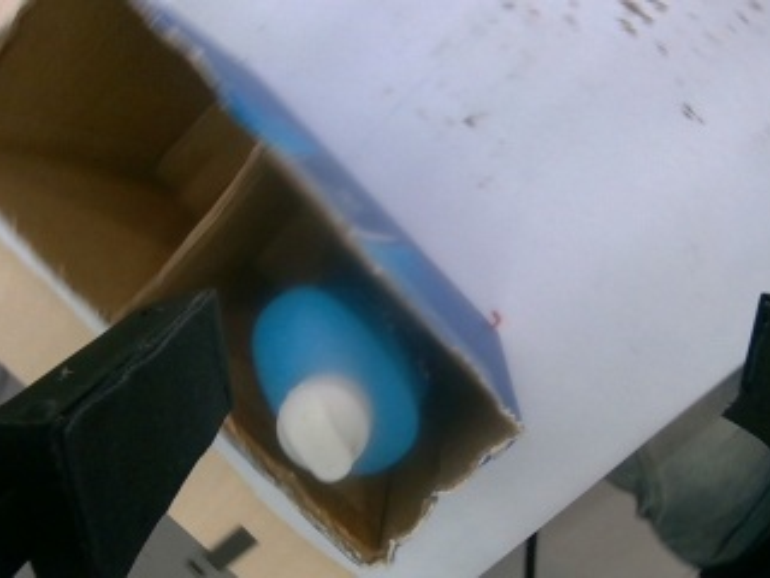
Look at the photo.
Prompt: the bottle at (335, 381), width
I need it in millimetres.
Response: 60 millimetres

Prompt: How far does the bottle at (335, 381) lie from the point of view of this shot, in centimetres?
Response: 18.6 centimetres

